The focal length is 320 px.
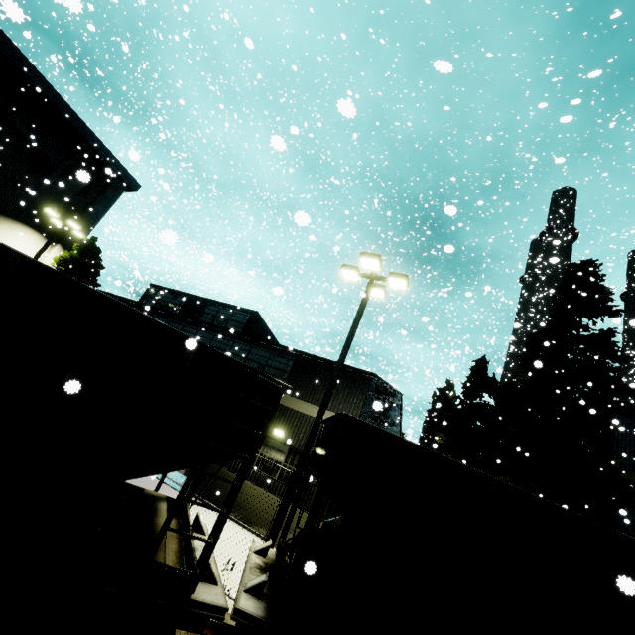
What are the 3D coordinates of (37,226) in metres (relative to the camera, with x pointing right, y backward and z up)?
(-17.30, -19.59, 5.60)

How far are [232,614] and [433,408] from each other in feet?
85.2

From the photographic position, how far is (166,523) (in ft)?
13.0

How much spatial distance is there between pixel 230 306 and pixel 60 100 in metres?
15.3

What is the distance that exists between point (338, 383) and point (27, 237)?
2075cm

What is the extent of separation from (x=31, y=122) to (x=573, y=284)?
33.1 metres

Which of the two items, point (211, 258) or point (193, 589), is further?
point (211, 258)

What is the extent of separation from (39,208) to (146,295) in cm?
850

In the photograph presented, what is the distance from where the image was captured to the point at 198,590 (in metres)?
4.21

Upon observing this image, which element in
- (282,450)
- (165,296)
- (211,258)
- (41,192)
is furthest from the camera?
(165,296)

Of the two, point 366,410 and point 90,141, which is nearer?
point 366,410

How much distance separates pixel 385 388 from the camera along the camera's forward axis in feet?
59.6

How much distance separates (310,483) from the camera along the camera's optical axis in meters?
13.0

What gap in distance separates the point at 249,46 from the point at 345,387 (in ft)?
40.4

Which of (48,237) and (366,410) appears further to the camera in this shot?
(48,237)

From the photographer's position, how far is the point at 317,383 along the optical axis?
49.1ft

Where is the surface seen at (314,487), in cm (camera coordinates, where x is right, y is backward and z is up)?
(-14, -1287, -690)

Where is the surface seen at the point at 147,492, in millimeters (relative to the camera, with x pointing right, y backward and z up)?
(-3312, -6180, -3408)

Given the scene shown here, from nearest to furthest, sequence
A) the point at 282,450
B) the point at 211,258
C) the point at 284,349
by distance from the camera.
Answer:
1. the point at 211,258
2. the point at 282,450
3. the point at 284,349

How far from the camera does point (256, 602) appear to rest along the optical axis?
14.8 ft

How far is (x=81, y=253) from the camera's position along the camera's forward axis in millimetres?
18453

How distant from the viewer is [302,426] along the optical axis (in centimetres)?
1419

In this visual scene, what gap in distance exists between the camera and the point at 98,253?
63.4ft
